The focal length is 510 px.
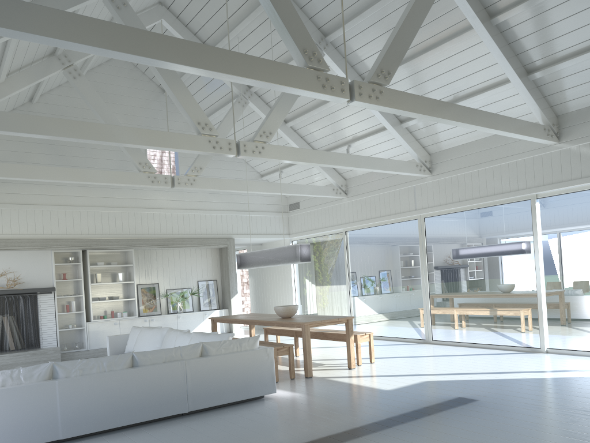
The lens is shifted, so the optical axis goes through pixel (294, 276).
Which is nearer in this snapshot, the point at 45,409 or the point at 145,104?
the point at 45,409

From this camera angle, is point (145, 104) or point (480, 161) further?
point (145, 104)

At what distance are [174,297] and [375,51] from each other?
6691 mm

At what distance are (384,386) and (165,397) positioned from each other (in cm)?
258

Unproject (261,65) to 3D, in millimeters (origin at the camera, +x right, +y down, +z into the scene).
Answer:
(-289, -1845, 4427)

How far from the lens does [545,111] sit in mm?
7174

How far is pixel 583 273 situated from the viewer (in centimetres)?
724

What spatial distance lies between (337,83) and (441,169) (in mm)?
4687

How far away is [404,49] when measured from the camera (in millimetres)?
5506

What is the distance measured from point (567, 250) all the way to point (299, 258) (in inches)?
154

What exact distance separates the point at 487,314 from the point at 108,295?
7.56 meters

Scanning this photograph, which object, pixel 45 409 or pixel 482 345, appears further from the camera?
pixel 482 345

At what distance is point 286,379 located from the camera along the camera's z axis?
22.8ft

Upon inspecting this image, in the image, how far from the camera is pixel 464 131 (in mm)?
8401

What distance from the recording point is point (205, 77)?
1015 centimetres

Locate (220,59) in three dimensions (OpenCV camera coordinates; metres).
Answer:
(-0.62, -1.79, 4.19)

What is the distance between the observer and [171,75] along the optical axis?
21.0 feet

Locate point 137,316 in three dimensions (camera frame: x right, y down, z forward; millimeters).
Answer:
(-3322, 823, 10708)

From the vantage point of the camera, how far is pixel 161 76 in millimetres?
6328

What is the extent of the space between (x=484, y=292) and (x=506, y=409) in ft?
13.2

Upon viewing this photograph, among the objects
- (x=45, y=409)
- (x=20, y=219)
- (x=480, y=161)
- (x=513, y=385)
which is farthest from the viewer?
(x=20, y=219)

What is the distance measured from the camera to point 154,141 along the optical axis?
6.24 m

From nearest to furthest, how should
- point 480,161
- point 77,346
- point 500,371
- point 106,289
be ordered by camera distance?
point 500,371 → point 480,161 → point 77,346 → point 106,289
